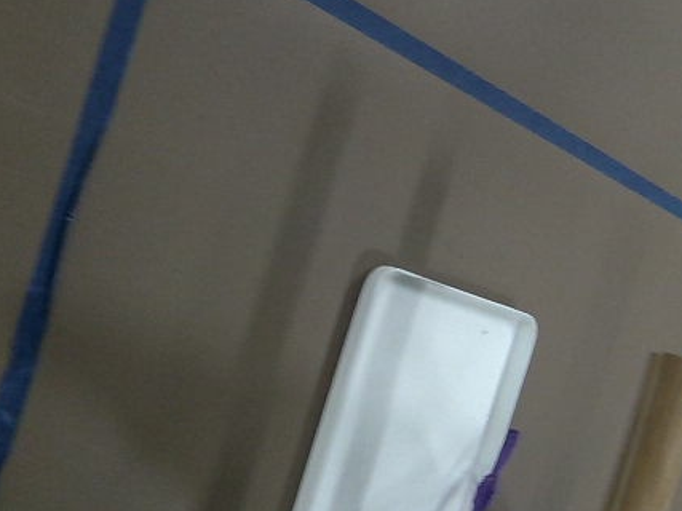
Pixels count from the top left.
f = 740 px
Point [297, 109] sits 29.4 centimetres from the camera.
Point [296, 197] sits 29.9 centimetres from the camera.
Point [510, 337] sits 37.7 centimetres from the camera.
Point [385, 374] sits 33.6 centimetres from the camera.
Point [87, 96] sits 24.9 centimetres from the camera.
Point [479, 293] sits 36.4 centimetres from the camera.
